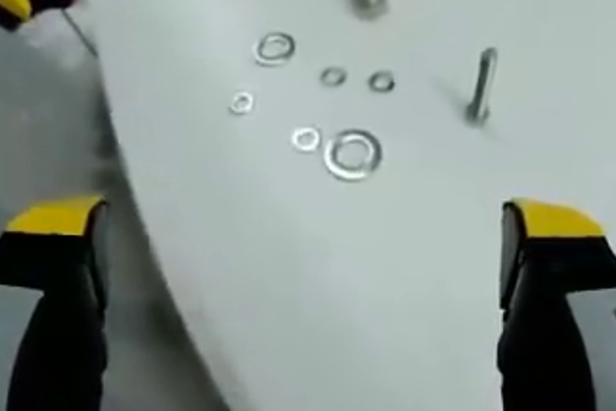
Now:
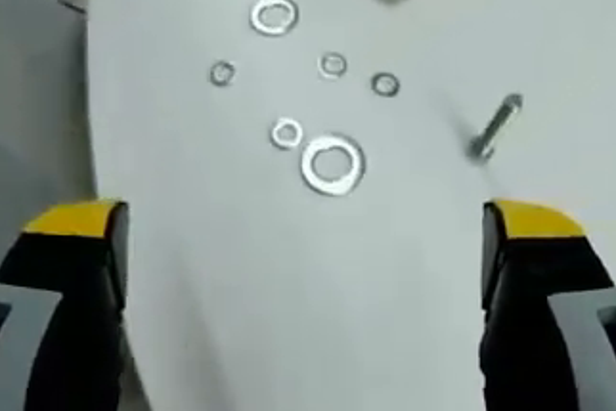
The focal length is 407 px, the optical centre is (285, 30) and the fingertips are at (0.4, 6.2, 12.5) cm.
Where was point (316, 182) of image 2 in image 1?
[340, 172]
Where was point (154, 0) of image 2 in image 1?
[163, 59]
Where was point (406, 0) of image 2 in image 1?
[385, 13]
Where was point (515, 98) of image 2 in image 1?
[490, 51]
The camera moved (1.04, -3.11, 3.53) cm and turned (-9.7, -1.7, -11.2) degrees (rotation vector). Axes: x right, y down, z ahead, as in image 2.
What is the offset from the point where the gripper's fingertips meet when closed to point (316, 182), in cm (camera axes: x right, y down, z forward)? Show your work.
Match in image 1: (340, 172)
Lens distortion: small
Corrected for the turn = (340, 172) rotated by (9.7, 1.7, 11.2) degrees = (329, 108)
Shift in y = 108 - 182 = -74 px
Pixels from centre = 108 - 30 = 78 px
Depth = (focal length * move down - pixels from centre * move ahead) / shift = (407 * (-3.11) - 78 * 3.53) / (-74) = (-1265.77 - 275.34) / (-74) = -1541.11 / (-74) = 20.8 cm
Right of the camera: about 1.6 cm
Down from the camera: about 8.2 cm
From the fingertips = (right, down, depth) - fingertips = (1.6, 8.2, 20.8) - (0.4, 6.2, 12.5) = (1.2, 2.0, 8.3) cm
If I closed now, would that point be between the fingertips? no
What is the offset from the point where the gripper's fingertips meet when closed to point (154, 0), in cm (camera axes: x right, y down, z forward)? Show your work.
Match in image 1: (163, 59)
Lens distortion: small
Corrected for the turn = (163, 59) rotated by (9.7, 1.7, 11.2) degrees = (179, -33)
Shift in y = -33 - 0 = -33 px
Pixels from centre = -33 - 30 = -63 px
Depth = (focal length * move down - pixels from centre * move ahead) / shift = (407 * (-3.11) - (-63) * 3.53) / (-33) = (-1265.77 - (-222.39)) / (-33) = -1043.38 / (-33) = 31.6 cm
Right of the camera: about -10.6 cm
Down from the camera: about -2.4 cm
From the fingertips = (right, down, depth) - fingertips = (-10.6, -2.4, 31.6) - (0.4, 6.2, 12.5) = (-11.0, -8.6, 19.1) cm
If I closed now, would that point be between the fingertips? no
